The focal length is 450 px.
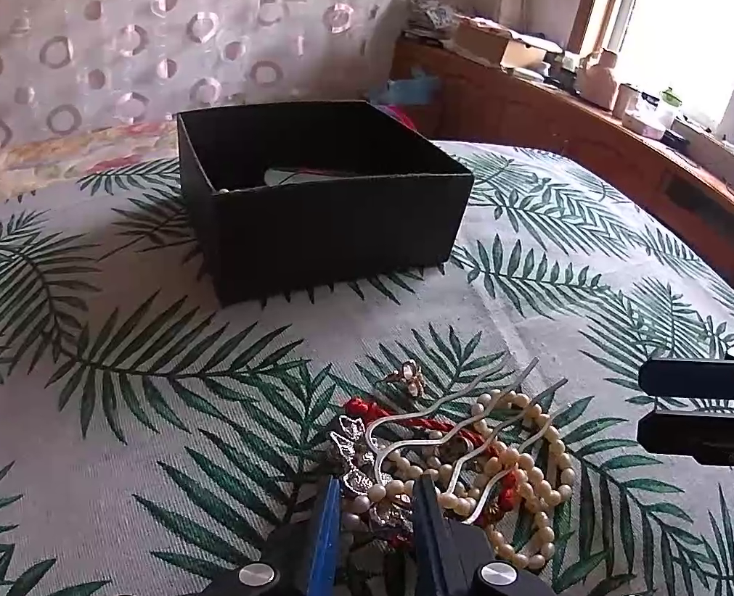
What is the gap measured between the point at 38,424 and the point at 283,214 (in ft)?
0.428

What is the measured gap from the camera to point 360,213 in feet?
0.653

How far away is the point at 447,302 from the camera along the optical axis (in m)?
0.223

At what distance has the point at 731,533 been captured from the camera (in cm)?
13.5

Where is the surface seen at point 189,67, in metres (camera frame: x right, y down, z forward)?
(-0.780, -1.069, 1.708)

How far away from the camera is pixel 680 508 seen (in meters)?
0.144

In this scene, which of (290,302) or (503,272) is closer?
(290,302)

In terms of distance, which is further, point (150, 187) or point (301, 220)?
point (150, 187)

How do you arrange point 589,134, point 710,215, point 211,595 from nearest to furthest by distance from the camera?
point 211,595, point 710,215, point 589,134

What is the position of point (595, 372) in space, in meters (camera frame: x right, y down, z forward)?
(0.116, 0.034, 0.202)

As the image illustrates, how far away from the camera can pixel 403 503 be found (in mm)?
126

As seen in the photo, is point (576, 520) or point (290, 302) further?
point (290, 302)

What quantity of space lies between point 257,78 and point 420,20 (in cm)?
85.3

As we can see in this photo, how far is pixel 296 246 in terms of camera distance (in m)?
0.195

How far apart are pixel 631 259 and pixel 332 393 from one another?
27.9cm

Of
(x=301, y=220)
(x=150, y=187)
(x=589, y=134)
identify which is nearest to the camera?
(x=301, y=220)

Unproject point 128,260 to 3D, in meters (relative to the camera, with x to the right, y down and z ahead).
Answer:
(-0.128, -0.025, 0.217)

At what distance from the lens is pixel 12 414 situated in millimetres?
134

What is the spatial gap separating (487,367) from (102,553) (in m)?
0.170

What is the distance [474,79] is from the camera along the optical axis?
1.697 metres

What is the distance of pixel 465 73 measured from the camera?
1734mm

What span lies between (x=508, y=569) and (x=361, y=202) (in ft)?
0.521

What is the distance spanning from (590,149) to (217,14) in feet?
5.254
